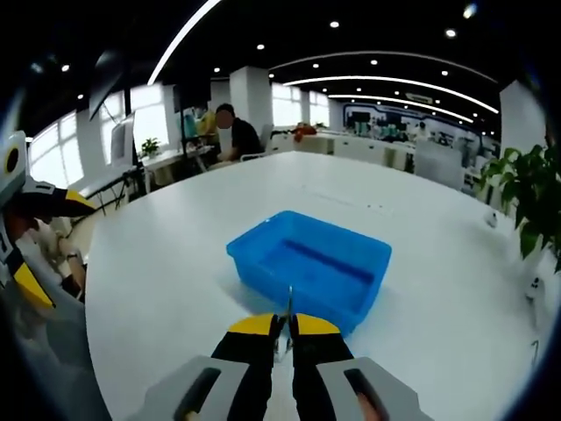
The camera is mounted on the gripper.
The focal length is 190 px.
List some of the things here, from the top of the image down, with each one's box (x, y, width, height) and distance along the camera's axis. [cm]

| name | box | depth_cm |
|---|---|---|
| computer monitor | [174, 65, 37, 47] | 124.9 |
| computer monitor | [352, 111, 19, 12] | 449.3 |
| computer monitor | [386, 112, 15, 14] | 405.7 |
| office chair | [240, 124, 33, 38] | 188.9 |
| green potted plant | [141, 138, 19, 19] | 218.6 |
| white desk | [142, 146, 70, 47] | 168.4 |
| blue plastic bin | [227, 210, 165, 126] | 23.4 |

